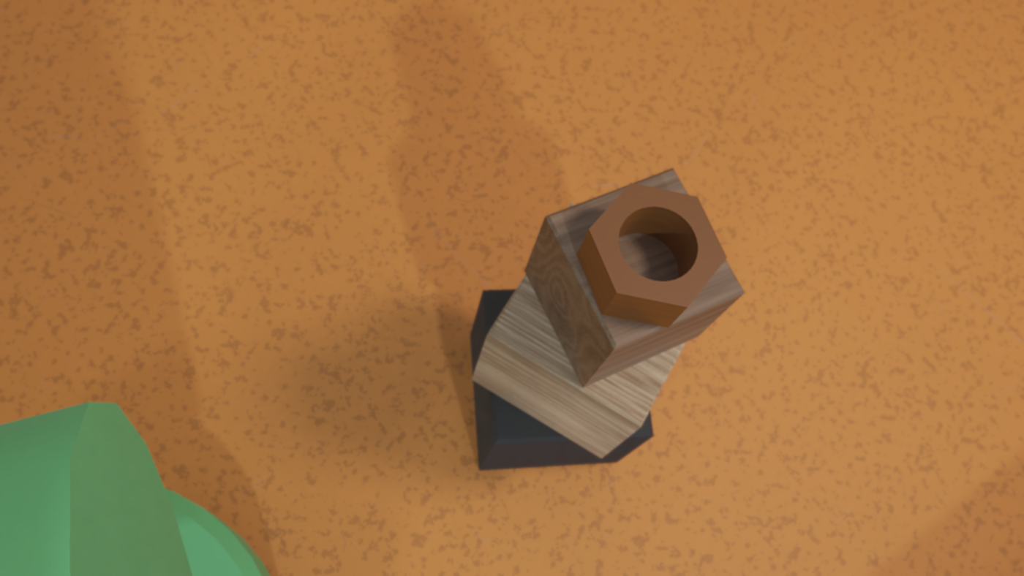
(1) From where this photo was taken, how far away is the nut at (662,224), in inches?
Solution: 7.6
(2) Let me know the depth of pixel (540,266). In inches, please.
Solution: 8.4
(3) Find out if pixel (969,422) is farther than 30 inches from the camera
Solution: no
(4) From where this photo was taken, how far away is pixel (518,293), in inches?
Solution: 8.9
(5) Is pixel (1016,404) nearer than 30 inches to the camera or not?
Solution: yes
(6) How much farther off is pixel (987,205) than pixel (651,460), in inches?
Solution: 2.3
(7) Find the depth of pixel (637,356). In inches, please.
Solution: 8.3
